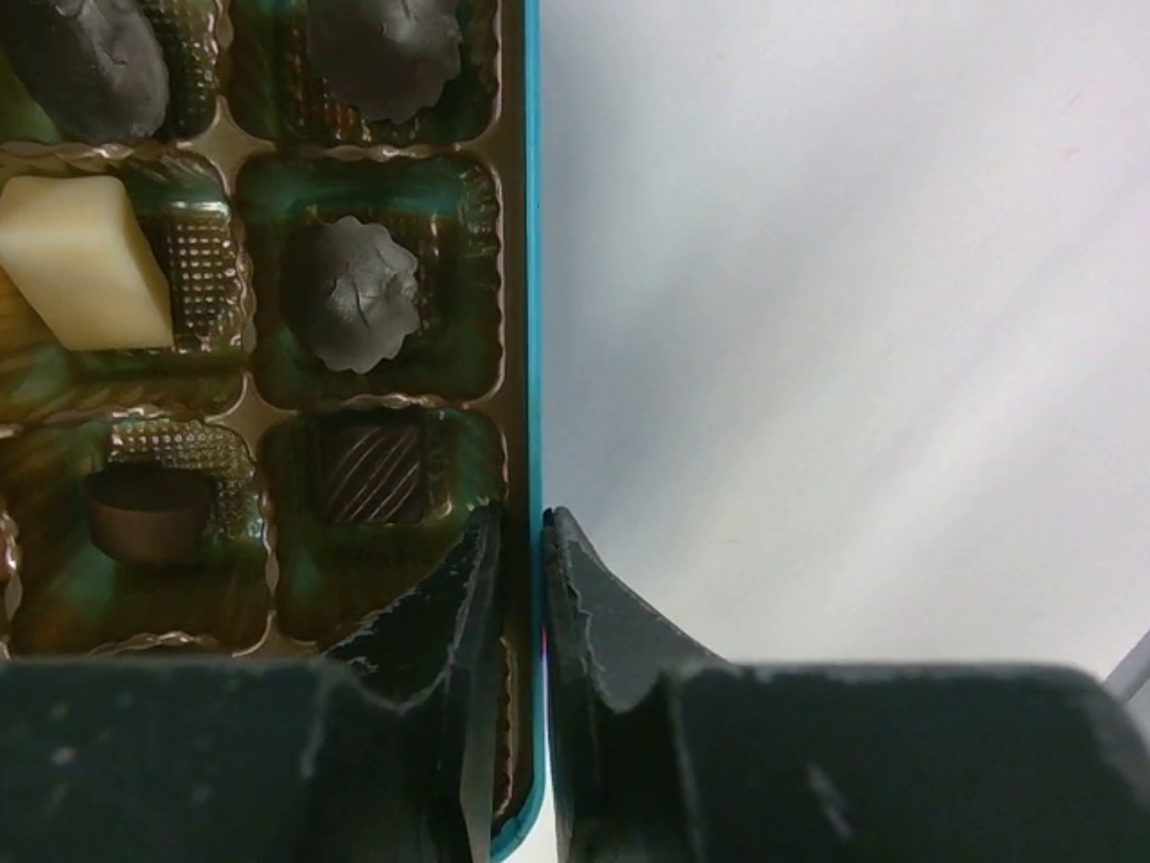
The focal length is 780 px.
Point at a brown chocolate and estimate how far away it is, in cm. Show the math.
Pixel: (150, 498)
Endpoints: (149, 464), (149, 565)
Size in the image = 565 − 464 = 101 px
Actual size ≈ 2.1 cm
Depth = focal length × actual size ÷ size in the image = 780 × 2.1 ÷ 101 = 16.2 cm
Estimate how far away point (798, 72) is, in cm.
18.8
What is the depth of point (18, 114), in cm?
13.9
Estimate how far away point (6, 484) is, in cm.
15.2
